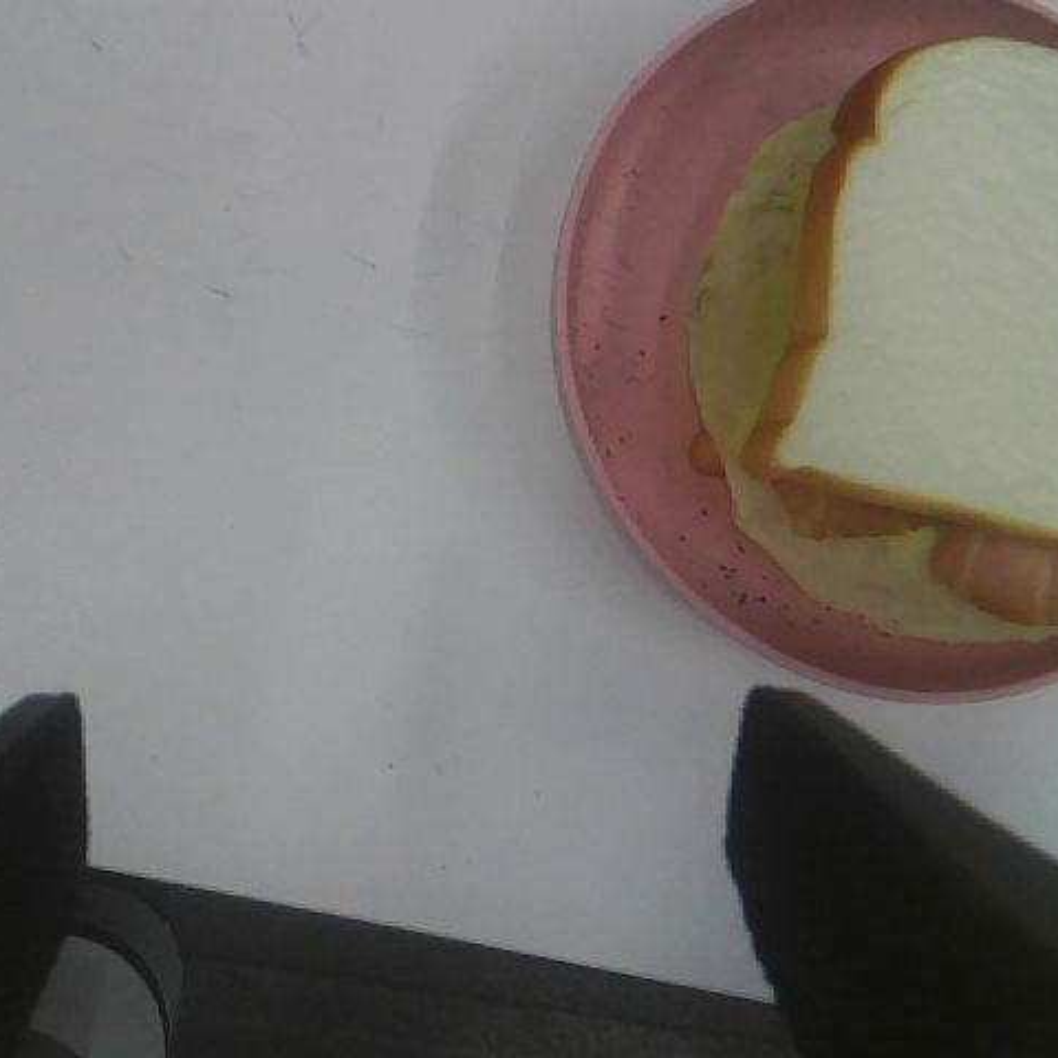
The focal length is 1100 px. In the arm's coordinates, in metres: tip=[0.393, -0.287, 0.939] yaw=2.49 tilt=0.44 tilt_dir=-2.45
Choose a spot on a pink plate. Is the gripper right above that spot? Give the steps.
Pink plate: pixel (629, 419)
Where the gripper would land: (321, 636)
Gap right in the image ≈ 0.088 m
Gap up in the image ≈ 0.064 m
Image right, in the arm's axes = (cos(yaw), sin(yaw)) = (cos(2.49), sin(2.49)) = (-0.795, 0.606)
Image up, in the arm's axes = (-sin(yaw), cos(yaw)) = (-0.606, -0.795)
Move = gap right × image right + gap up × image up = 0.088 × (-0.795, 0.606) + 0.064 × (-0.606, -0.795) = (-0.109, 0.002) m
Target = tip + move = (0.393, -0.287) + (-0.109, 0.002) = (0.284, -0.285) m
Length of the move = √((-0.109)² + 0.002²) = 0.109 m
Lined up (within 0.02 m)? 0.109 ≥ 0.02, so no
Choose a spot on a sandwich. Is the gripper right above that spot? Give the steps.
Sandwich: pixel (959, 311)
Where the gripper would land: (321, 636)
Gap right in the image ≈ 0.161 m
Gap up in the image ≈ 0.088 m
Image right, in the arm's axes = (cos(yaw), sin(yaw)) = (cos(2.49), sin(2.49)) = (-0.795, 0.606)
Image up, in the arm's axes = (-sin(yaw), cos(yaw)) = (-0.606, -0.795)
Move = gap right × image right + gap up × image up = 0.161 × (-0.795, 0.606) + 0.088 × (-0.606, -0.795) = (-0.181, 0.028) m
Target = tip + move = (0.393, -0.287) + (-0.181, 0.028) = (0.212, -0.259) m
Length of the move = √((-0.181)² + 0.028²) = 0.183 m
Lined up (within 0.02 m)? 0.183 ≥ 0.02, so no
